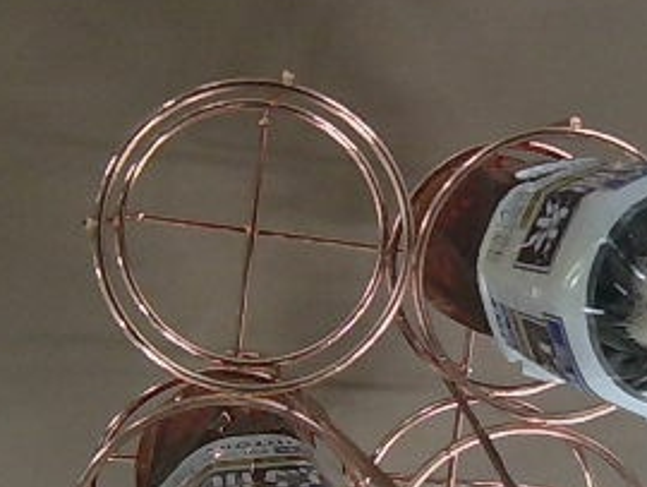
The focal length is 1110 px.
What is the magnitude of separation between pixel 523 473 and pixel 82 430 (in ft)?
0.634

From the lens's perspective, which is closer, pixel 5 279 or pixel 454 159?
pixel 454 159

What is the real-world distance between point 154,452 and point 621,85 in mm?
255

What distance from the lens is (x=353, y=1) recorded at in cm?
47.4

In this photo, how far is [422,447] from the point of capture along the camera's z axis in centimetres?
49.1

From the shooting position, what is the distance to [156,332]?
0.475 metres

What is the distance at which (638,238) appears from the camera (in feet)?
0.914

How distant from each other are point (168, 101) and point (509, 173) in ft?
0.497

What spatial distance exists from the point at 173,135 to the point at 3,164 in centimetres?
6.7

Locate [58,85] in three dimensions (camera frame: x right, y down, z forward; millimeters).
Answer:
(-104, -62, 466)

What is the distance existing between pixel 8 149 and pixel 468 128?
0.187 m

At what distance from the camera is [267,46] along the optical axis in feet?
1.550

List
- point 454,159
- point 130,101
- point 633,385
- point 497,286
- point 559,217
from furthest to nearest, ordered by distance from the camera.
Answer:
point 130,101 > point 454,159 > point 497,286 > point 559,217 > point 633,385

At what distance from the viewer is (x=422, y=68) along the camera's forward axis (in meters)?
0.479

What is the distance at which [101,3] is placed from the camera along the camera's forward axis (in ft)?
1.527

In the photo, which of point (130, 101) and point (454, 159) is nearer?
point (454, 159)

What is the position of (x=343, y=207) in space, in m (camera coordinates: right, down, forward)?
(0.009, -0.015, 0.480)

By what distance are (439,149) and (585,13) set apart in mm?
88

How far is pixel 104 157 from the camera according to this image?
18.50 inches

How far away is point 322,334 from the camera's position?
483 millimetres

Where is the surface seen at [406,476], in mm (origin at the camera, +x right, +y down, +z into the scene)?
(36, 103, 490)

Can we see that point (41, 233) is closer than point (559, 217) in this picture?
No

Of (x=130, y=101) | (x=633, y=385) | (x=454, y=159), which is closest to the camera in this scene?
(x=633, y=385)
